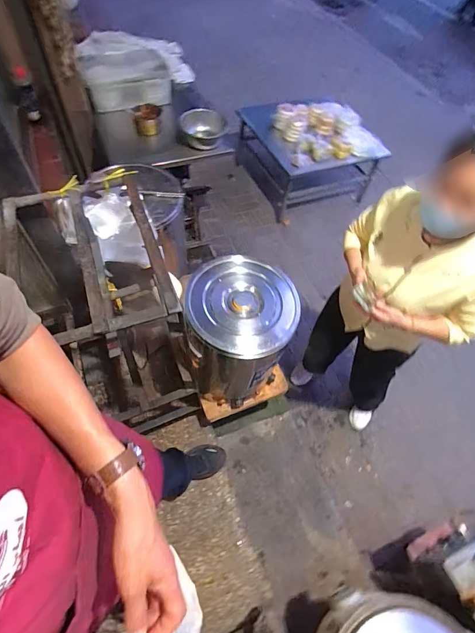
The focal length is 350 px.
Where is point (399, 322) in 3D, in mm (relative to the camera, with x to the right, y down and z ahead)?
(488, 18, 1078)

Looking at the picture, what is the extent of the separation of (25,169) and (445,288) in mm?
1179

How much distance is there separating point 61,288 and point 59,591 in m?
0.964

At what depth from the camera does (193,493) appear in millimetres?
1341

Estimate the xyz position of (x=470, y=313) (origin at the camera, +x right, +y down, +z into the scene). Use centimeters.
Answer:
(67.4, -1.0, 104.2)

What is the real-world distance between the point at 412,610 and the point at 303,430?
1.011 meters

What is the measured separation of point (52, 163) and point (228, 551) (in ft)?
5.860

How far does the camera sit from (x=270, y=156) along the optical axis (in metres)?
2.612

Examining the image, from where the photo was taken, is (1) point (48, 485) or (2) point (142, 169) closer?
(1) point (48, 485)

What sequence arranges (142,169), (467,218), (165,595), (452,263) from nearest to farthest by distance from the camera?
(165,595), (467,218), (452,263), (142,169)

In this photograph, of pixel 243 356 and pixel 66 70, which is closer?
pixel 243 356

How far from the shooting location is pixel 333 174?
2611 mm

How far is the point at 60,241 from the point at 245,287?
57.0cm

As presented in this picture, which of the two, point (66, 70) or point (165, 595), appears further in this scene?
point (66, 70)

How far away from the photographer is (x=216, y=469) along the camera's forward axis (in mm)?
1347

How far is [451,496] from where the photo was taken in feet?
5.577

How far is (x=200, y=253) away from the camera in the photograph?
7.120 ft

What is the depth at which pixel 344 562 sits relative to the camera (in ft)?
4.839

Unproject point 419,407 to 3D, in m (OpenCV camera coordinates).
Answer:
(1.036, 0.515, 2.052)

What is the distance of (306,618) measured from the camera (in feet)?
4.168

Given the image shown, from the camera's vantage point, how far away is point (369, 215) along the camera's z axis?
119.9 centimetres

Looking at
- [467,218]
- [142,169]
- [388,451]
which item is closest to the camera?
[467,218]

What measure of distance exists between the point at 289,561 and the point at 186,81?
239.4 cm
